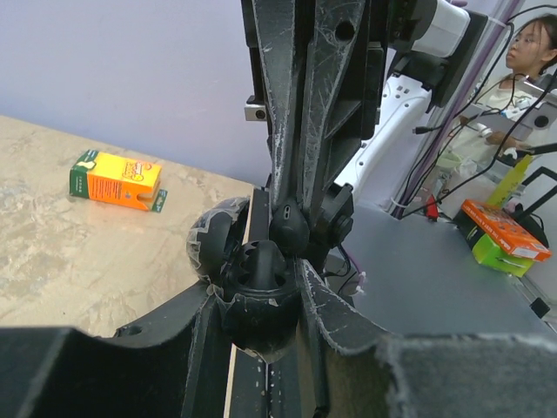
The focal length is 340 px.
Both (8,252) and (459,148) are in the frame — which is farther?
(459,148)

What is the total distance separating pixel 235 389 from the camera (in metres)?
0.341

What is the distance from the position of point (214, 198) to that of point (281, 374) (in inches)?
13.73

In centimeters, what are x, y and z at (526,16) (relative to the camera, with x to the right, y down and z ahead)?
(42.7, -34.5, 59.3)

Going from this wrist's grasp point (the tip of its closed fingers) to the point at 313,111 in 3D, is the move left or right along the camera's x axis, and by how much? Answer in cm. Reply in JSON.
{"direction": "right", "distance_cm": 2.0}

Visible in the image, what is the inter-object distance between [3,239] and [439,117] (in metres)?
0.743

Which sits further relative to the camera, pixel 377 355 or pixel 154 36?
pixel 154 36

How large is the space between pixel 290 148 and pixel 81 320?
328 millimetres

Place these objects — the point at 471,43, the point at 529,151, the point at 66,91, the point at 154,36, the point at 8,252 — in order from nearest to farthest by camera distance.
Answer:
the point at 8,252 → the point at 471,43 → the point at 154,36 → the point at 66,91 → the point at 529,151

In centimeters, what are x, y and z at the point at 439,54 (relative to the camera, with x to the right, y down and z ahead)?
(19.8, -20.1, 43.0)

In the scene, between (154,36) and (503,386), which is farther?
(154,36)

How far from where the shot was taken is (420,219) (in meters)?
0.819

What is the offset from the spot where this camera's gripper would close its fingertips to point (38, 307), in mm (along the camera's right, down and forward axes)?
(-243, 74, 195)

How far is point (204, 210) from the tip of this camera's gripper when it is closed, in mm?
453

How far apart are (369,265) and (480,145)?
0.433m

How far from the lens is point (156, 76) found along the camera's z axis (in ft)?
2.123

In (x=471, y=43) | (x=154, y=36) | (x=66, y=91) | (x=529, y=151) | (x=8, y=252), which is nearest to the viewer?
(x=8, y=252)

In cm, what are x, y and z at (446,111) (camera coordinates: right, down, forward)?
(32.3, -19.9, 67.2)

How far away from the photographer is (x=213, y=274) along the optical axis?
99 mm

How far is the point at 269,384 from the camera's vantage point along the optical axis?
356 millimetres

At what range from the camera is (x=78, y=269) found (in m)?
0.398

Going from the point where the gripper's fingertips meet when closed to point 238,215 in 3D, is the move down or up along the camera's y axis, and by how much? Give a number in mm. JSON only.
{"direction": "up", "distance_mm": 23}

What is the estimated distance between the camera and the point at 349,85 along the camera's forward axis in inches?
6.38

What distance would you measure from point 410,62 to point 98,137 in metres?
0.611

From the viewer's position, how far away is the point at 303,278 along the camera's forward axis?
0.390ft

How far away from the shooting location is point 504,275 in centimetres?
71.3

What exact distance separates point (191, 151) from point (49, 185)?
28.3cm
